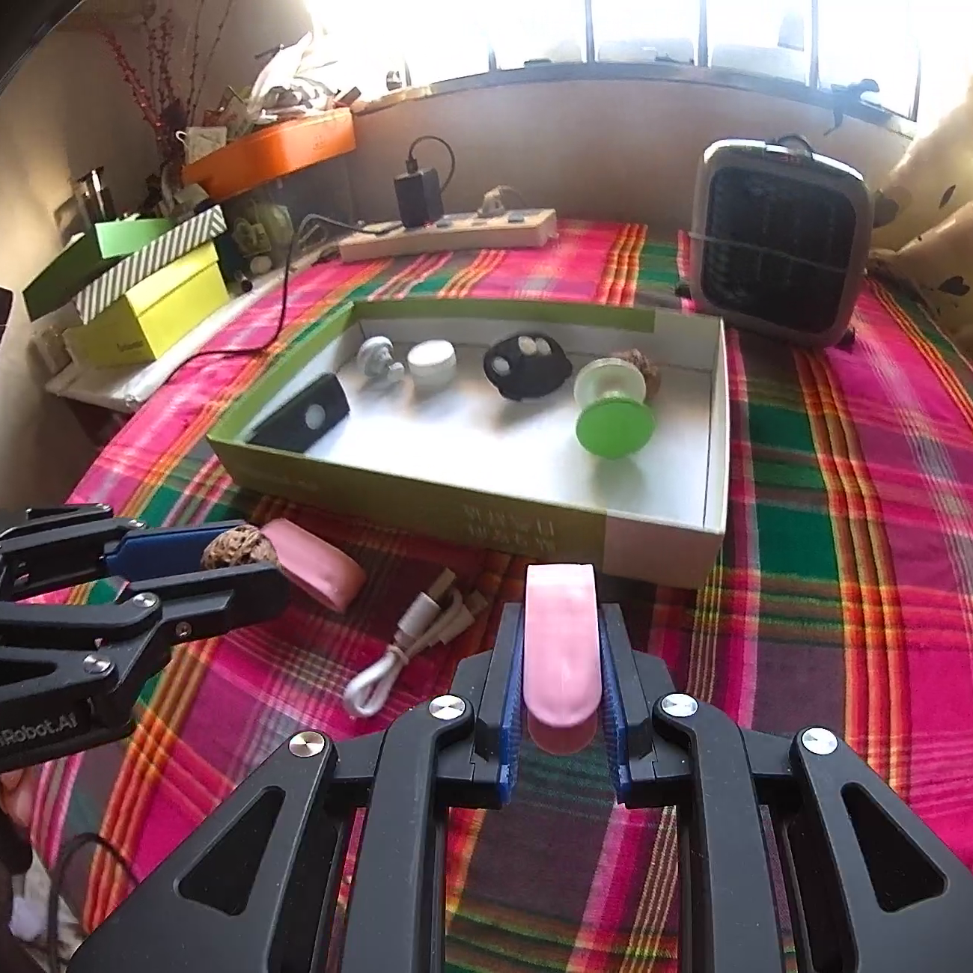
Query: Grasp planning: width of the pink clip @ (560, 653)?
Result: Approximately 0.7 in.
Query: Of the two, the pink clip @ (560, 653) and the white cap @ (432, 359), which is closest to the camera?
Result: The pink clip is in front.
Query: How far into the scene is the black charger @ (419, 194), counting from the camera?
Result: 16.2 in, roughly.
